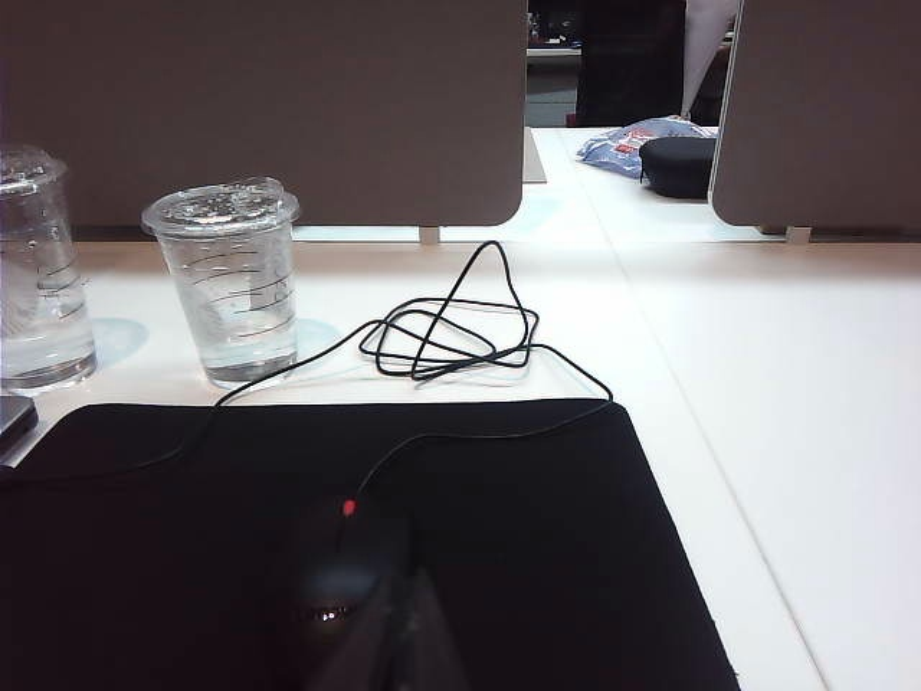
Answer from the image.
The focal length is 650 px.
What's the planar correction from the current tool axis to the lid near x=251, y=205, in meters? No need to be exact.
0.14 m left and 0.06 m down
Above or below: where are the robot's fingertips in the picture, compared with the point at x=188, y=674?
above
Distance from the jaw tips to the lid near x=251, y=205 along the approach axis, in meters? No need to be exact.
~0.35 m
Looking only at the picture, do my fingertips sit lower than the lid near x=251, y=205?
yes
